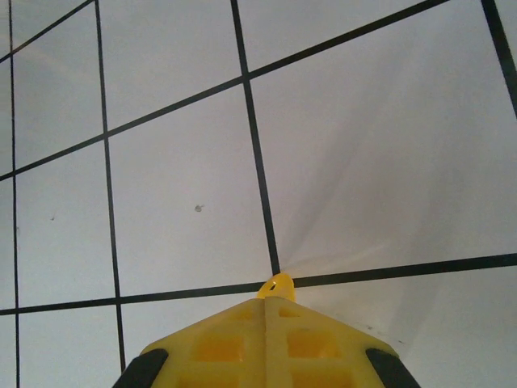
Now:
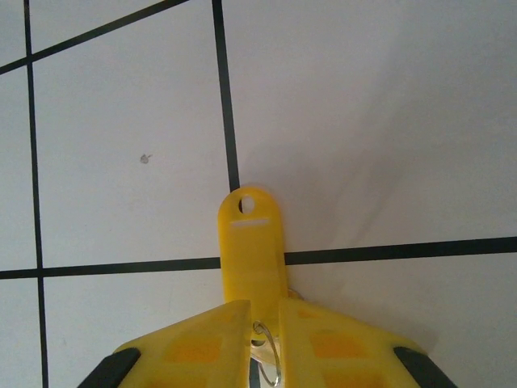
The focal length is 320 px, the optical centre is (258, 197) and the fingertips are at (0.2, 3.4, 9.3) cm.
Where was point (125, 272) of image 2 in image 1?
[185, 297]
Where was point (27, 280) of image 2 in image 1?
[107, 306]
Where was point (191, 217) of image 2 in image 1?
[236, 252]
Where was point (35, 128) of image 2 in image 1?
[111, 187]
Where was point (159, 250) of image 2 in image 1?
[212, 279]
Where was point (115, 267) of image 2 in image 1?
[177, 294]
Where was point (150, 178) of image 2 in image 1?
[203, 223]
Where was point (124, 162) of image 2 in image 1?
[182, 211]
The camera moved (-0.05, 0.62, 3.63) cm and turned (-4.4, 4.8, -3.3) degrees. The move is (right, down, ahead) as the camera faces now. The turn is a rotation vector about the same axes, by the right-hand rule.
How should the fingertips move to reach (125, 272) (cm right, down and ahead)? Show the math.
In image 1: (185, 297)
Lens distortion: small
Corrected for the turn = (185, 297) rotated by (4.4, -4.8, 3.3) degrees = (153, 268)
Parallax in x = 153 - 125 = 28 px
Pixels from centre = 153 - 258 = -105 px
Depth = (focal length * move right - pixels from centre * move ahead) / parallax = (320 * (-0.05) - (-105) * 3.63) / 28 = (-16 - (-381.15)) / 28 = 365.15 / 28 = 13.0 cm
Right of the camera = (x - centre x) * depth / focal length = (125 - 258) * 13.0 / 320 = -5.4 cm
Down from the camera = (y - centre y) * depth / focal length = (272 - 197) * 13.0 / 320 = 3.0 cm
Offset = (right, down, depth) - fingertips = (-5.4, 3.0, 13.0) - (0.2, 3.4, 9.3) = (-5.6, -0.4, 3.7) cm
Is that point where the fingertips would close? no
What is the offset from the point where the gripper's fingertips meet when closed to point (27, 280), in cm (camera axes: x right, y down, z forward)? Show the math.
In image 1: (107, 306)
Lens distortion: small
Corrected for the turn = (107, 306) rotated by (4.4, -4.8, 3.3) degrees = (71, 274)
Parallax in x = 71 - 27 = 44 px
Pixels from centre = 71 - 258 = -187 px
Depth = (focal length * move right - pixels from centre * move ahead) / parallax = (320 * (-0.05) - (-187) * 3.63) / 44 = (-16 - (-678.81)) / 44 = 662.81 / 44 = 15.1 cm
Right of the camera ~ -11.1 cm
Down from the camera ~ 4.0 cm
Offset = (right, down, depth) - fingertips = (-11.1, 4.0, 15.1) - (0.2, 3.4, 9.3) = (-11.3, 0.6, 5.8) cm
Is that point where the fingertips would close? no
